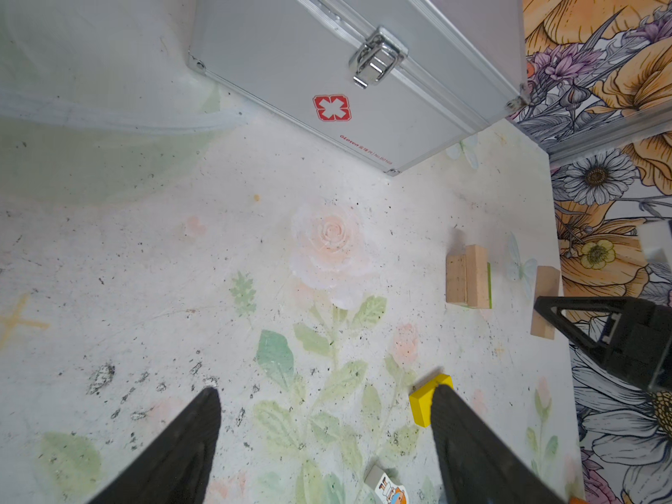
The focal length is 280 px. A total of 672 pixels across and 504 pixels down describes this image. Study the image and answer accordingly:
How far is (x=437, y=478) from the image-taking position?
0.337m

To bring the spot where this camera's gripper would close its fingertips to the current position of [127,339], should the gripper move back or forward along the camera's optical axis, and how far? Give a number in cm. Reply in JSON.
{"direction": "forward", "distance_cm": 10.2}

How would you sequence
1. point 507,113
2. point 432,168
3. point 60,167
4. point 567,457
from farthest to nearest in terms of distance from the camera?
point 567,457 → point 432,168 → point 507,113 → point 60,167

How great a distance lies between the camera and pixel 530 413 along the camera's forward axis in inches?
18.26

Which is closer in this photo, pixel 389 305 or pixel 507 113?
pixel 507 113

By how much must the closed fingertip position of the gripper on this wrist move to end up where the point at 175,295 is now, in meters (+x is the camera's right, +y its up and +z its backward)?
(-0.121, 0.016, -0.121)

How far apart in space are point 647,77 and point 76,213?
33.27 inches

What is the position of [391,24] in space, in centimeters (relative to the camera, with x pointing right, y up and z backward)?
(3.8, 14.5, -18.9)

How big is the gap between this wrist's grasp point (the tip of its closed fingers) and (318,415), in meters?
0.197

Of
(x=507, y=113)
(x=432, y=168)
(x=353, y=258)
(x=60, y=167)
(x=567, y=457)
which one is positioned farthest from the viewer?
(x=567, y=457)

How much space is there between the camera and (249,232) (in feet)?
0.838

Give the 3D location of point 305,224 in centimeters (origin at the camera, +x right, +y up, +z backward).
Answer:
(-3.1, 2.6, -28.9)

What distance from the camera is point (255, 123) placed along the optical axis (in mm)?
274

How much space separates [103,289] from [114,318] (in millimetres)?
21

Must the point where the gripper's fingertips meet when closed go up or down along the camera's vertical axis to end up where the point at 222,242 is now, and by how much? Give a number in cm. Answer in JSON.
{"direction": "up", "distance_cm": 5.6}

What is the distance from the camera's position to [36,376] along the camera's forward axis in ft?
0.560

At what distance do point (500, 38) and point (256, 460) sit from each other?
1.228 ft

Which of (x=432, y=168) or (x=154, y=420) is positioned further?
(x=432, y=168)

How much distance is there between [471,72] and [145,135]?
259 mm

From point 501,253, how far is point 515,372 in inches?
6.97

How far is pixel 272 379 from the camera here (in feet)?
0.817

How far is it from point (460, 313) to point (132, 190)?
0.401m

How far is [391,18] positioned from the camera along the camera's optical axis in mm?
186

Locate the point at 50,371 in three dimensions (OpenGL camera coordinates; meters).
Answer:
(-0.179, -0.070, -0.175)

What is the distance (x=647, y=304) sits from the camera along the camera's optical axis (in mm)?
248

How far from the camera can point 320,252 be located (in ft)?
0.963

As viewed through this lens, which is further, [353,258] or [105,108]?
[353,258]
